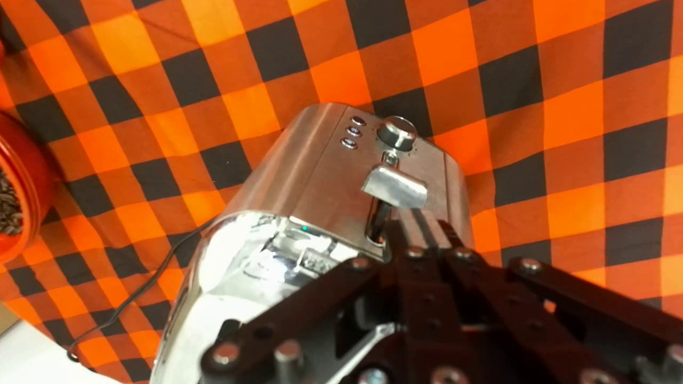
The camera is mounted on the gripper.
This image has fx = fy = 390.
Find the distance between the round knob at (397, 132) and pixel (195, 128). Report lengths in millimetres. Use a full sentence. The vector from the round knob at (397, 132) to pixel (195, 128) has a length of 208 mm.
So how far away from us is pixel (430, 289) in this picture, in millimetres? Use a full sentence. Looking through the camera, pixel (430, 289) is about 102 mm away.
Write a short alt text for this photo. A robot gripper at the lever end of a silver toaster on a checkered tablecloth.
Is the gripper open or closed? The gripper looks closed or nearly closed, with its fingers close together near the toaster's lever.
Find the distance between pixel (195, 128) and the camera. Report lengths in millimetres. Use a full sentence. As far as I can tell, pixel (195, 128) is 367 mm from the camera.
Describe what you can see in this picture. A shiny silver toaster sits on an orange and black checkered cloth, with a dark mechanical gripper reaching in from the bottom edge. Part of a red-orange container holding something dark and grainy shows at the left, and a dark cord runs across the cloth.
